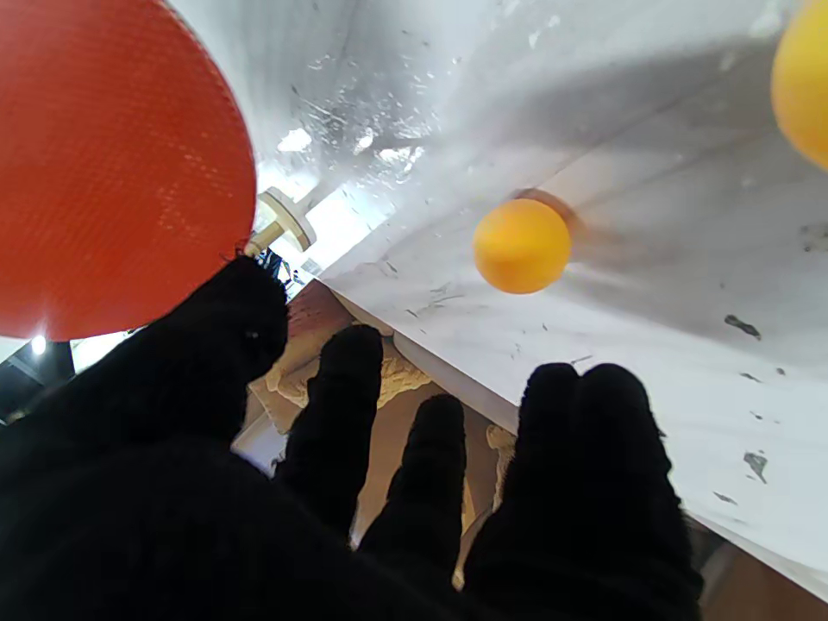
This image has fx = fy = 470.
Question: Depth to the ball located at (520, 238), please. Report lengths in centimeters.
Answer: 18.7

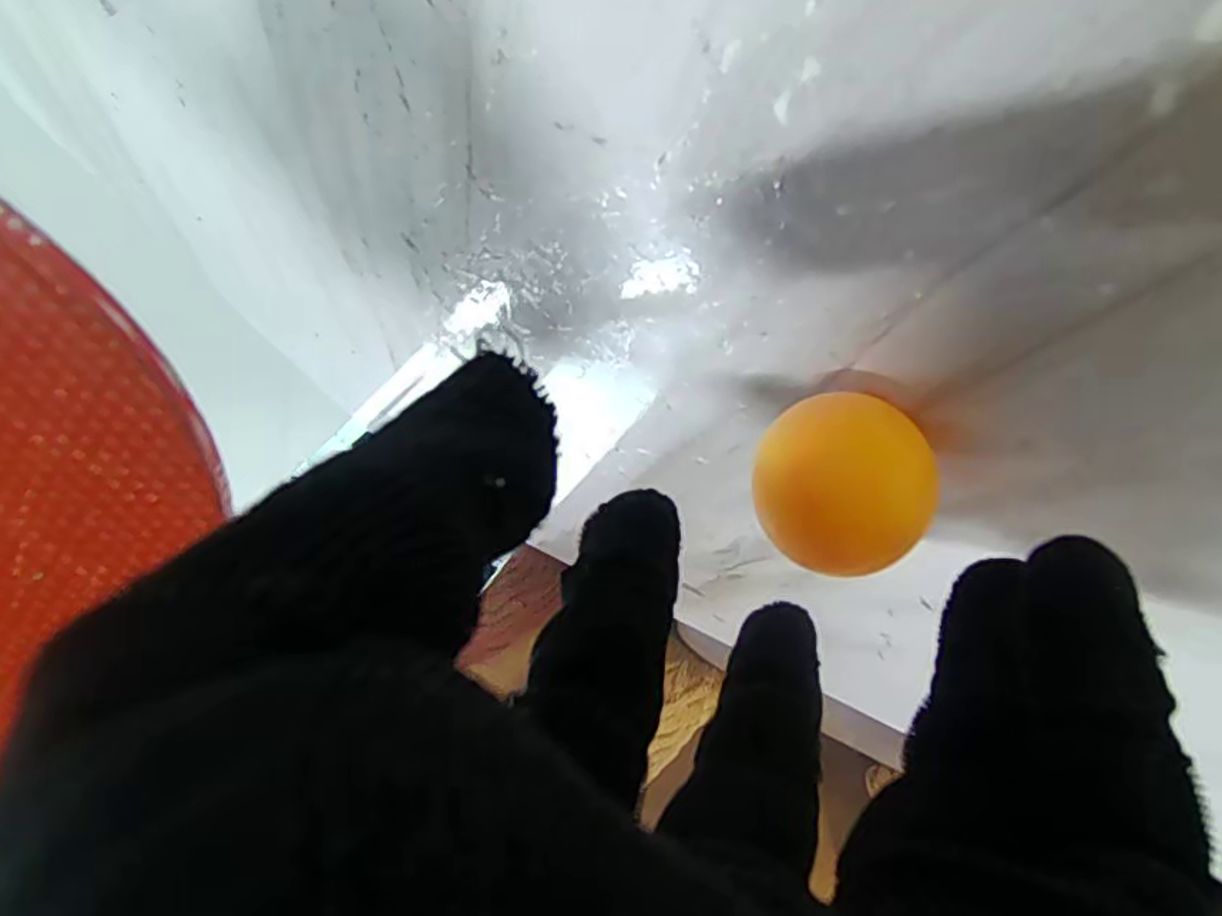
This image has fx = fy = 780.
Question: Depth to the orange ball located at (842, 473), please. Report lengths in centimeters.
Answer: 15.5

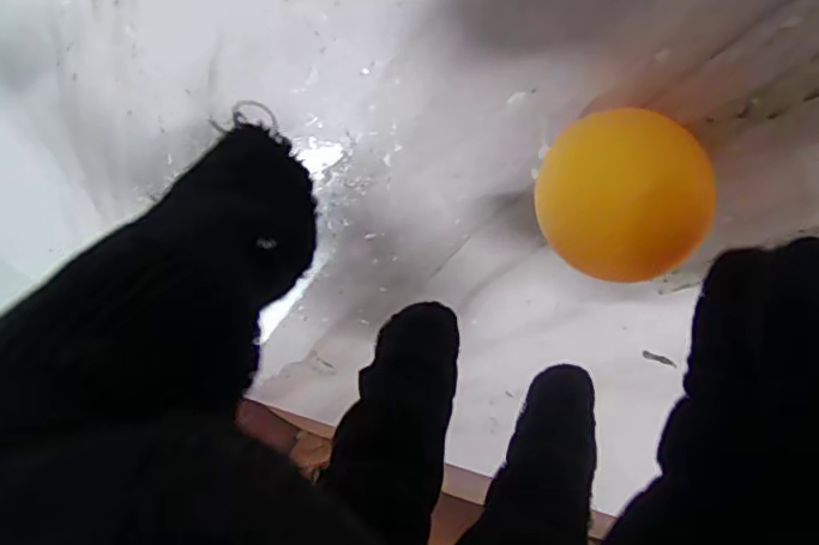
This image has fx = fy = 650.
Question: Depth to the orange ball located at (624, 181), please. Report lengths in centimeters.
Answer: 13.7

